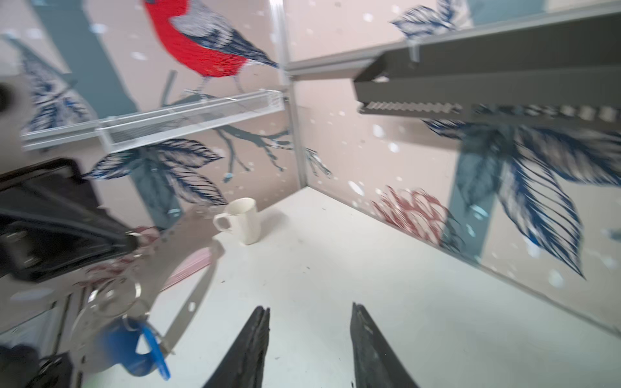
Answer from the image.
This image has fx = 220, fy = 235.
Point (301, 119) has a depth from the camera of 0.835 m.
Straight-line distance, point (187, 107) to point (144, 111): 0.106 m.
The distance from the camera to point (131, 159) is 0.582 m.
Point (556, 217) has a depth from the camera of 0.384 m.
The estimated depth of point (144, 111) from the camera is 0.570 m.
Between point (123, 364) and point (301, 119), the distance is 0.785 m.
